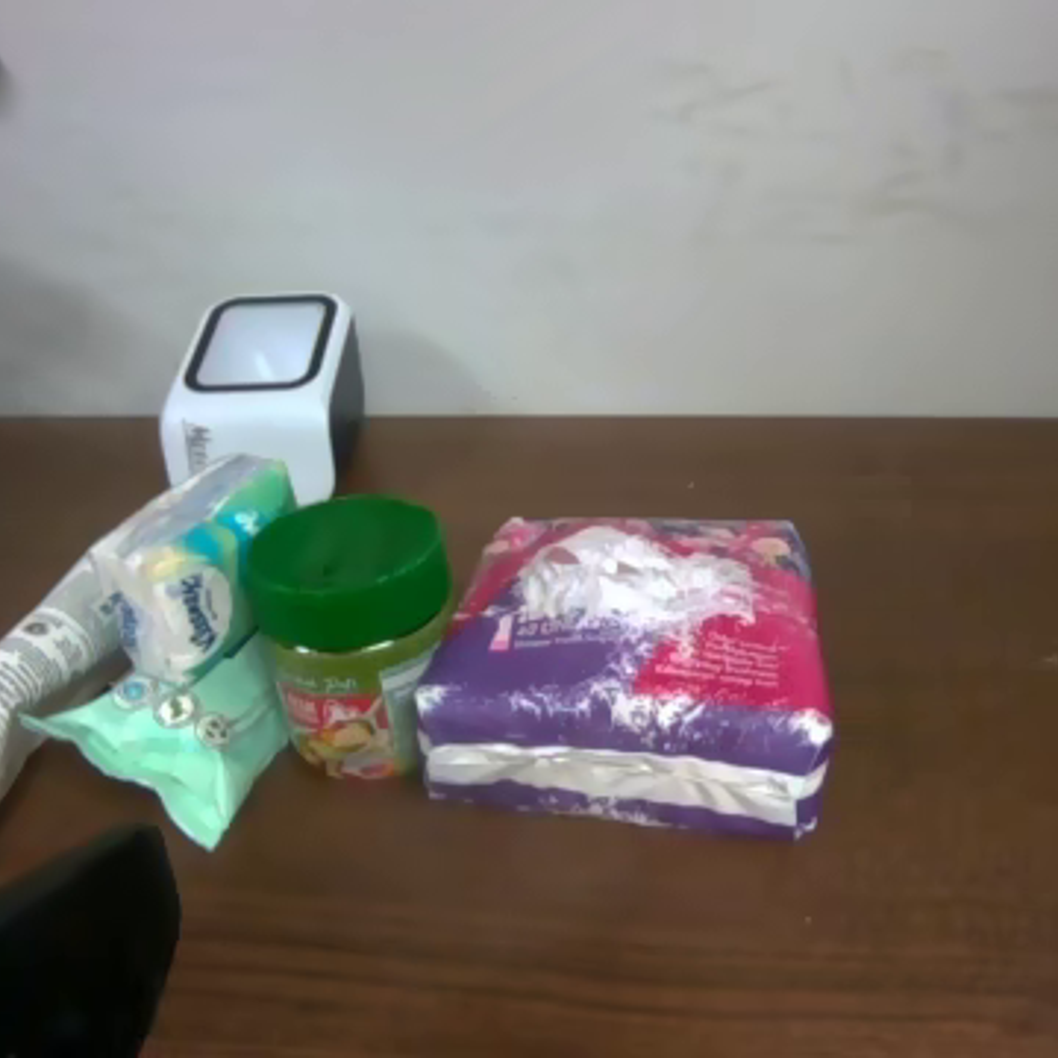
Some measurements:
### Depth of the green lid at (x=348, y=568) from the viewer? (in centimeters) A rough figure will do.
31 cm

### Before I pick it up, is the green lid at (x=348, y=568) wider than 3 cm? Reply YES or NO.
YES

